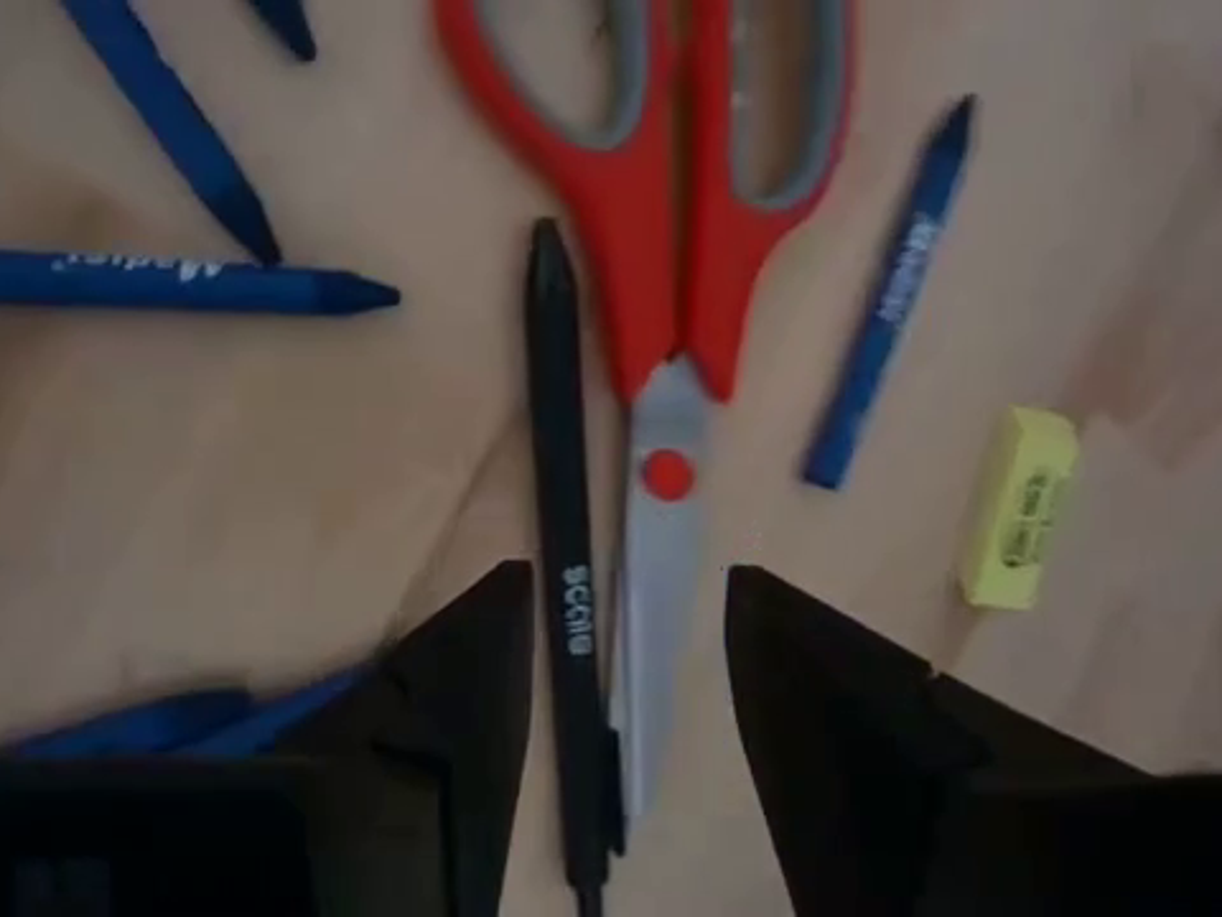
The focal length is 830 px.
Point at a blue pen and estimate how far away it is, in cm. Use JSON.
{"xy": [889, 289], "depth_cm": 17.7}
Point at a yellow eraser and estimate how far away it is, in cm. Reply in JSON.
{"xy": [1019, 505], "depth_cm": 20.5}
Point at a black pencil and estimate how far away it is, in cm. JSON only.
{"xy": [561, 551], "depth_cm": 16.0}
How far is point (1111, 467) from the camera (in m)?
0.220
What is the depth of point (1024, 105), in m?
0.184
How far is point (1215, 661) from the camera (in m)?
0.259
